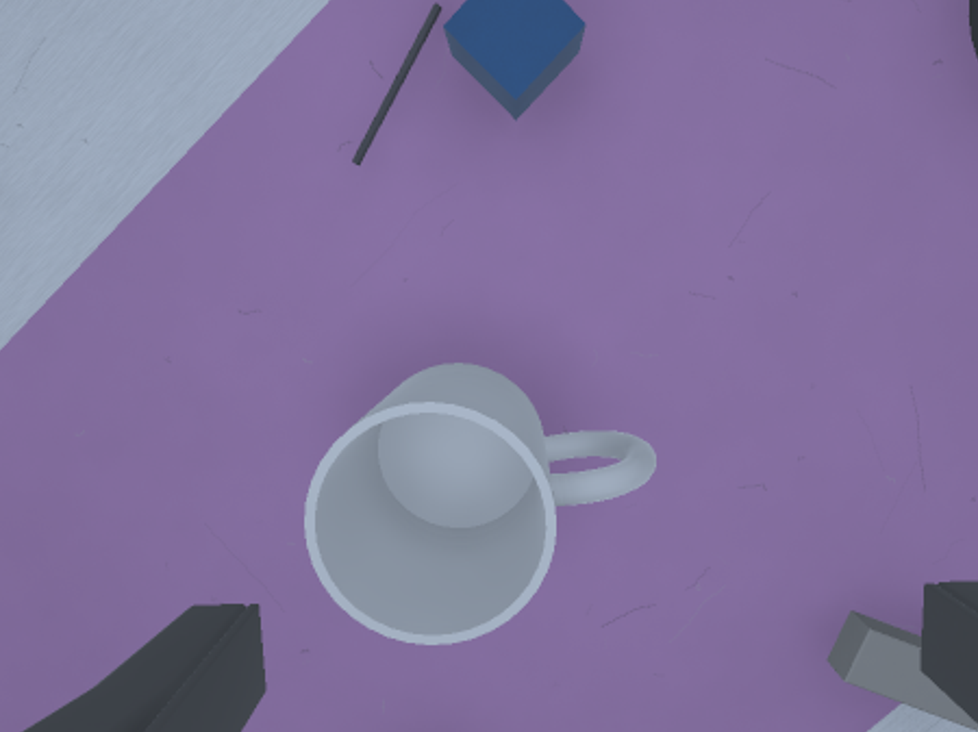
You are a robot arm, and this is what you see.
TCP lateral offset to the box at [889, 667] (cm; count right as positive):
14.5
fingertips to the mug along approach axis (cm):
21.5
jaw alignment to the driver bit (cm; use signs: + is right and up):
-5.6, 12.7
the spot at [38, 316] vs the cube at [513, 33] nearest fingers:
cube at [513, 33]
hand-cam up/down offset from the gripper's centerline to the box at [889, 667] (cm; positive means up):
-10.6
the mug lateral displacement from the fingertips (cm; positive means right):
-3.7
